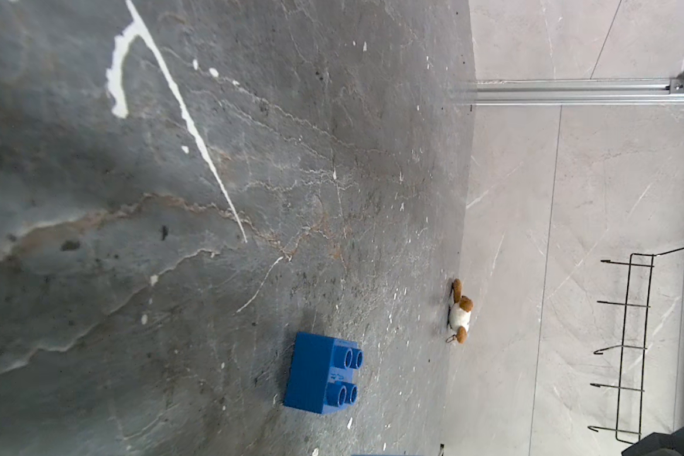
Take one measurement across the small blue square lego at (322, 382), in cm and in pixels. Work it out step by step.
True span: about 3.2 cm
Endpoints: (317, 412), (332, 338)
Apparent span = sqrt((332 - 317)^2 + (412 - 338)^2) = 76 px
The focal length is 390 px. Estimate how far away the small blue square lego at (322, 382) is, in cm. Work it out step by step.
Depth = focal length * true span / apparent span = 390 * 3.2 / 76 = 16.4 cm
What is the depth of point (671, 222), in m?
0.757
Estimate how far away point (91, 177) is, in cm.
8.6
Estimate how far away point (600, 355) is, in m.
0.775
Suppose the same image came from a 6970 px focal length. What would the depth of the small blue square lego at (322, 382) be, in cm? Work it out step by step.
Depth = focal length * true span / apparent span = 6970 * 3.2 / 76 = 293.5 cm
